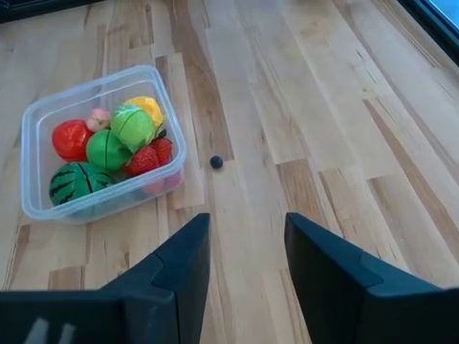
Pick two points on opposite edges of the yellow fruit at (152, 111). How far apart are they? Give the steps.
Real span ≈ 4.6 cm
Opposite edges: (135, 97), (163, 120)
Span in the image = √((163 - 135)² + (120 - 97)²) = 36 px
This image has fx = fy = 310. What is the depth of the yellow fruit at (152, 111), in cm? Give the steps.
Depth = focal length × real span / span in the image = 310 × 4.6 / 36 = 39.6 cm
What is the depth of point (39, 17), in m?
0.647
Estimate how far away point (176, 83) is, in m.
0.476
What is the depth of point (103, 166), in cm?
35.3
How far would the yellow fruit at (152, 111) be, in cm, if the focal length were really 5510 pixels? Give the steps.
Depth = focal length × real span / span in the image = 5510 × 4.6 / 36 = 704.1 cm
